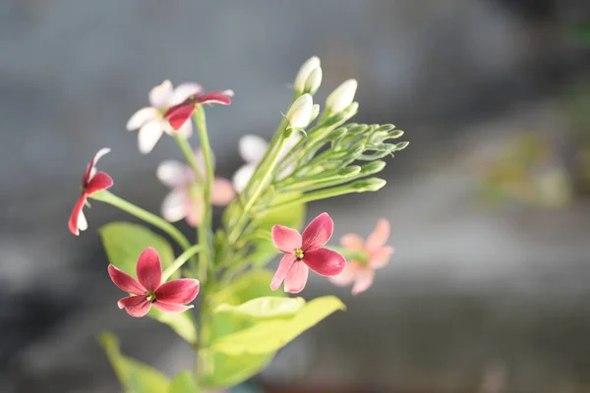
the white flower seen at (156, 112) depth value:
386 millimeters
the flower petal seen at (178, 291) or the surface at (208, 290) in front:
the flower petal seen at (178, 291)
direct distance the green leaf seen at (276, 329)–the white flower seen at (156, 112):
104 millimeters
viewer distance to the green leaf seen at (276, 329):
383 millimeters
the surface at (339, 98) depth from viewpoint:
370 millimeters
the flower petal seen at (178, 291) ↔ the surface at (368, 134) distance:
95 millimeters
